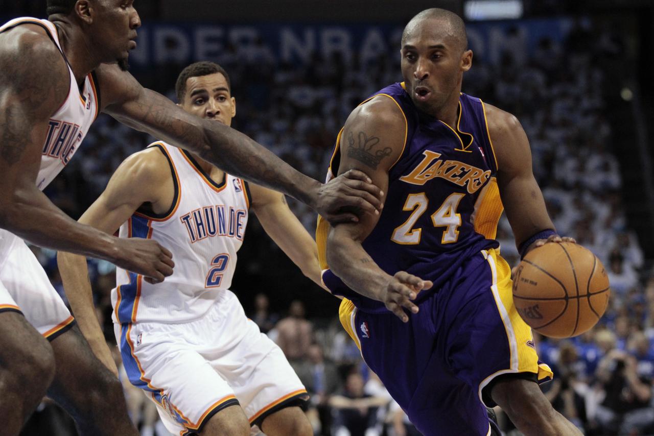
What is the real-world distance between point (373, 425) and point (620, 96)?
13.4 m

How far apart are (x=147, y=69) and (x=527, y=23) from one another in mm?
9068

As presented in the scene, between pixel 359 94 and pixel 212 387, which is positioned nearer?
pixel 212 387

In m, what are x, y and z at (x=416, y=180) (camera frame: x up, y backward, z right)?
(0.19, -4.18, 0.45)

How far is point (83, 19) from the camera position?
3646 millimetres

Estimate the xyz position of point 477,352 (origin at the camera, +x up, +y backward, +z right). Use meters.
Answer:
(-0.65, -3.99, 0.73)

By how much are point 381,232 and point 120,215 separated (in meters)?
1.47

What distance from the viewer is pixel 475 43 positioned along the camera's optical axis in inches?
782

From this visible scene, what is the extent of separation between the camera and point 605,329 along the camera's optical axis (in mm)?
11203

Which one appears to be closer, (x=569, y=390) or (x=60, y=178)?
(x=569, y=390)

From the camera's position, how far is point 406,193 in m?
4.20

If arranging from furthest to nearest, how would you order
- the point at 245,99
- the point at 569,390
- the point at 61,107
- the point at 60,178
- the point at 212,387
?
1. the point at 245,99
2. the point at 60,178
3. the point at 569,390
4. the point at 212,387
5. the point at 61,107

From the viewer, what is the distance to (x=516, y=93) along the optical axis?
1873 centimetres

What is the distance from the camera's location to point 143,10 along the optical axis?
19.8 m

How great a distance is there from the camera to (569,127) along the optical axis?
17922mm

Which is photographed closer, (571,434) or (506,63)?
(571,434)

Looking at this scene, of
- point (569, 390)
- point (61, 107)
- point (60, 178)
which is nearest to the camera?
point (61, 107)

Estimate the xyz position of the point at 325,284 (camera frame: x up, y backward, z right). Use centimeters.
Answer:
(-37, -455, -1)

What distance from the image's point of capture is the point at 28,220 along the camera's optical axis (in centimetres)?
318

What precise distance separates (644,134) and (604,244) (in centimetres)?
611

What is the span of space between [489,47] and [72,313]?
16736 mm

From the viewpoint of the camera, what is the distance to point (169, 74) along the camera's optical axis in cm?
1791

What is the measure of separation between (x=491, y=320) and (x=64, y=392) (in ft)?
6.60
